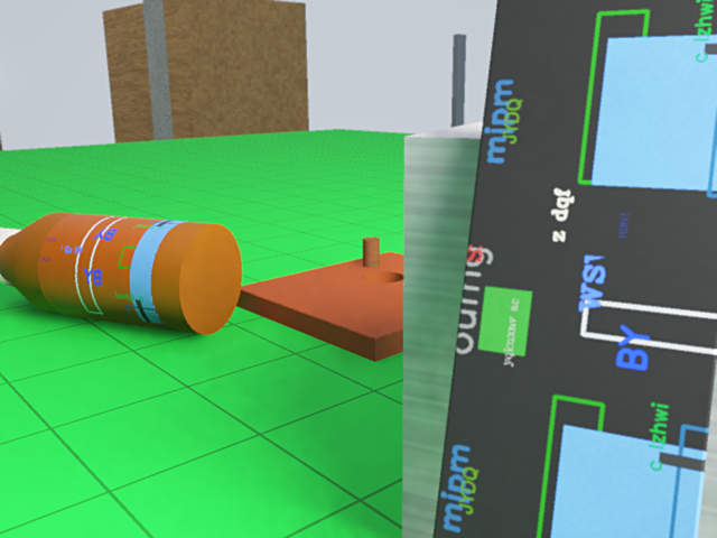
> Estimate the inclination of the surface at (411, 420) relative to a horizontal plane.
90 deg
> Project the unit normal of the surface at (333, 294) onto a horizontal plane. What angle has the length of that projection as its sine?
0 deg
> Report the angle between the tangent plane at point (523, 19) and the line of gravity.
18 deg
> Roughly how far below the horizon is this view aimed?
15 deg
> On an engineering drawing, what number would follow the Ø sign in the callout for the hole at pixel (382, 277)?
0.9 in
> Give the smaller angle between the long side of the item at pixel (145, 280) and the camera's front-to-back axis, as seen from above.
68 deg
